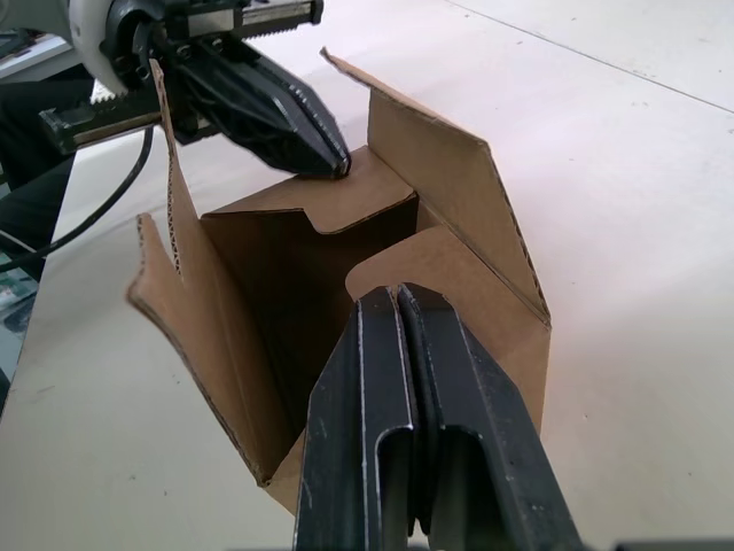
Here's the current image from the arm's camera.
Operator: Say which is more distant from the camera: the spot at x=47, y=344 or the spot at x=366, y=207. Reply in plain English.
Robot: Farther: the spot at x=47, y=344
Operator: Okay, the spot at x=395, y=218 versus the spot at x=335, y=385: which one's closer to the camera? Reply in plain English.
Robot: the spot at x=335, y=385
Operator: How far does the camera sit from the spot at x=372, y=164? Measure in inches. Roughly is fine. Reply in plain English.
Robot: That's 6 inches.
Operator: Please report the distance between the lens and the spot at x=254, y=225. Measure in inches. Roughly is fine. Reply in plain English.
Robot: Its depth is about 6 inches.
